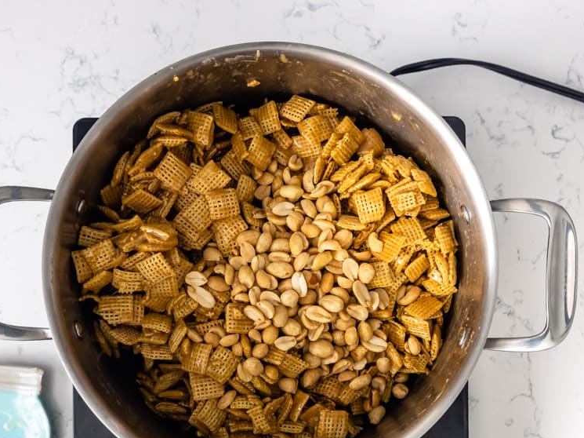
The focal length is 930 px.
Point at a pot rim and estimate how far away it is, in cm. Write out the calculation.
Pixel: (434, 406)
Edge pixels: (65, 369), (475, 173)
Apparent span = √((475 - 65)² + (369 - 173)²) = 454 px
Real span ≈ 29.7 cm
Distance = focal length × real span / apparent span = 930 × 29.7 / 454 = 60.8 cm
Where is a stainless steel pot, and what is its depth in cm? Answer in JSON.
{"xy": [259, 85], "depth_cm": 66.4}
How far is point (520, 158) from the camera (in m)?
0.768
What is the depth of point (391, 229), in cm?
66.9
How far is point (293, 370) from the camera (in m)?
0.673
